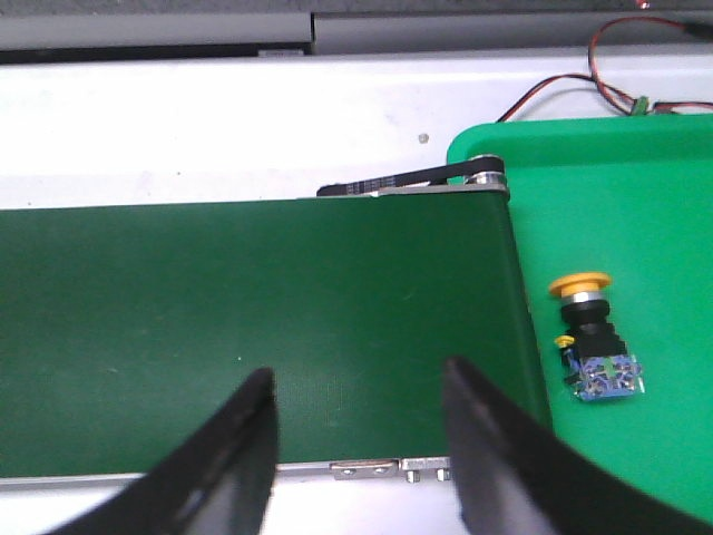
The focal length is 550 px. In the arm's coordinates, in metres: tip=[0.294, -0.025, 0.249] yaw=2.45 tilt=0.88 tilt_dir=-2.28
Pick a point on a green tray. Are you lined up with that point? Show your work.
Green tray: at (613, 194)
Going straight down, the gripper lands at: (360, 511)
Error right in the image ~ 0.190 m
Error up in the image ~ 0.208 m
Image right, in the arm's axes = (cos(yaw), sin(yaw)) = (cos(2.45), sin(2.45)) = (-0.770, 0.638)
Image up, in the arm's axes = (-sin(yaw), cos(yaw)) = (-0.638, -0.770)
Move = error right * image right + error up * image up = 0.190 * (-0.770, 0.638) + 0.208 * (-0.638, -0.770) = (-0.279, -0.039) m
Goal = tip + move = (0.294, -0.025) + (-0.279, -0.039) = (0.015, -0.064) m
Distance to move = sqrt((-0.279)**2 + (-0.039)**2) = 0.282 m
Lined up (within 0.02 m)? 0.282 >= 0.02, so no
